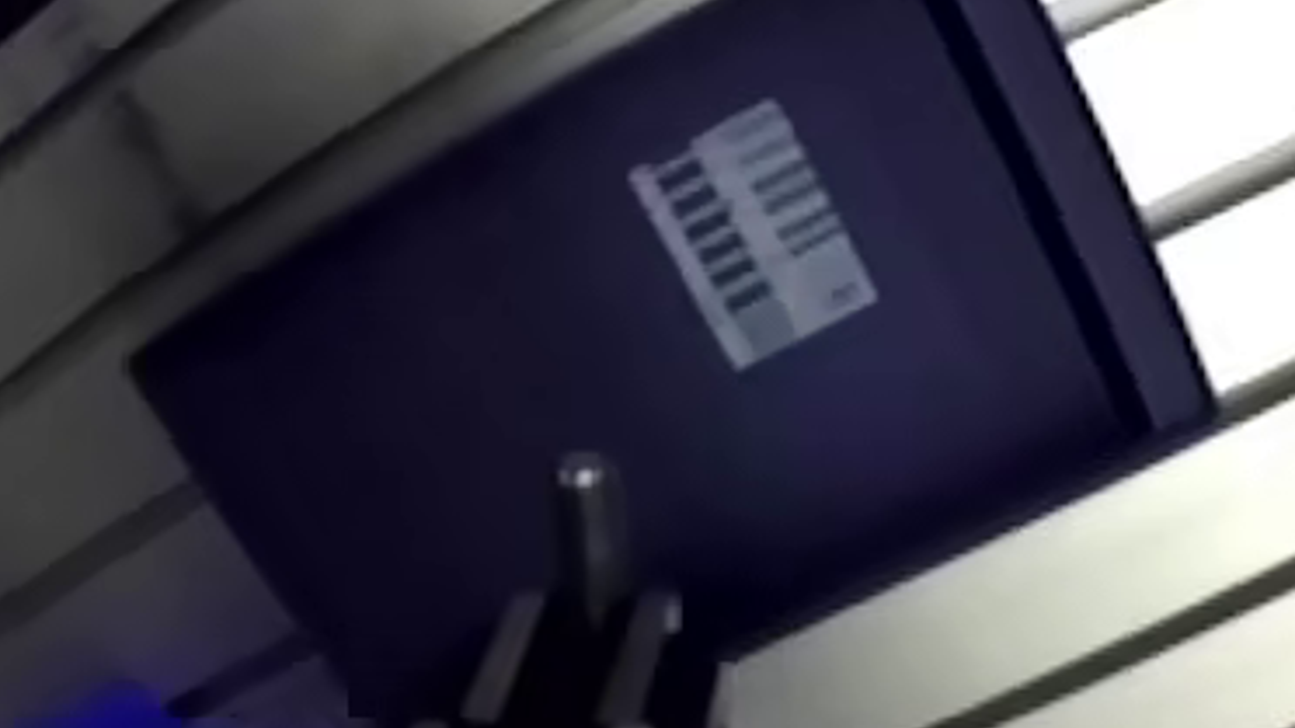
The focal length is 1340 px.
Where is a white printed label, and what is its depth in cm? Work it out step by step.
Position in the image: (739, 210)
Edge pixels: (700, 133), (809, 336)
Size in the image = √((809 - 700)² + (336 - 133)²) = 230 px
True size ≈ 5.1 cm
Depth = focal length × true size / size in the image = 1340 × 5.1 / 230 = 29.7 cm
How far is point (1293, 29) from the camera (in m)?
0.273
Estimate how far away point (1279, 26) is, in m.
0.273
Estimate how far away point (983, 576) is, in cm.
32.7
